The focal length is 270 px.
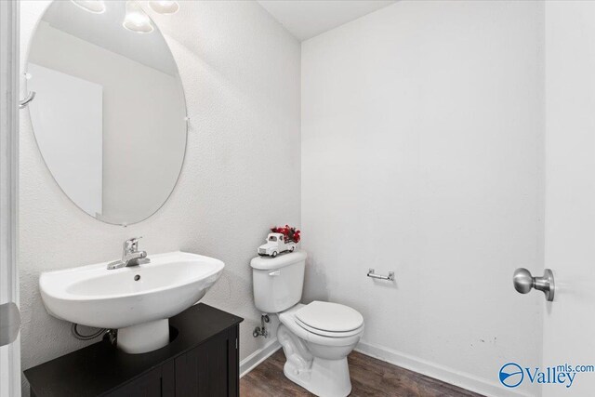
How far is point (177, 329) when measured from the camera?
1.09 meters

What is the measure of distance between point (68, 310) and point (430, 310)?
1.82 metres

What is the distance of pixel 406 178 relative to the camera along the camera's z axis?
1.79 meters

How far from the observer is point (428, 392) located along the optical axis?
154cm

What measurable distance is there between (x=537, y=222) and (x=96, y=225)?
6.93 feet

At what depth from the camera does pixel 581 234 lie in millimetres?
462

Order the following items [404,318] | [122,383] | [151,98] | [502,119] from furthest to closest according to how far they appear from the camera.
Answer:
[404,318] → [502,119] → [151,98] → [122,383]

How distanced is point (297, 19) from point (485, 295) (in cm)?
223

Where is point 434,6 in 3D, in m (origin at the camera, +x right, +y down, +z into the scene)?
(0.87, -1.23, 1.69)

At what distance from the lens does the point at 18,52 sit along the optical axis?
36 cm

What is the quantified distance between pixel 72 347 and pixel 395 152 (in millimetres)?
1940

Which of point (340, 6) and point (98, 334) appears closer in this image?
point (98, 334)

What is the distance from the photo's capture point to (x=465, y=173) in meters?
1.61

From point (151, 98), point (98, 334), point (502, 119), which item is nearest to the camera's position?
point (98, 334)

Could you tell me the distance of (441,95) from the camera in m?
1.68

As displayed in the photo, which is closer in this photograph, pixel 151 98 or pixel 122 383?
pixel 122 383

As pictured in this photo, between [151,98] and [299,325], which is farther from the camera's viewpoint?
[299,325]

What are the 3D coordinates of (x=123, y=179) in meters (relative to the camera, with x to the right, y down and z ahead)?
(-0.76, -0.08, 1.17)

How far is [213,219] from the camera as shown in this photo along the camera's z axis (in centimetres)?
153

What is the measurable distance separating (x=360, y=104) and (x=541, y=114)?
3.39ft

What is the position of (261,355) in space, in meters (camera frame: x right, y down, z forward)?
(-0.25, 1.08, 1.83)

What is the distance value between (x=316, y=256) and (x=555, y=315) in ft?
5.45

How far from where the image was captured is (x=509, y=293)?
148cm
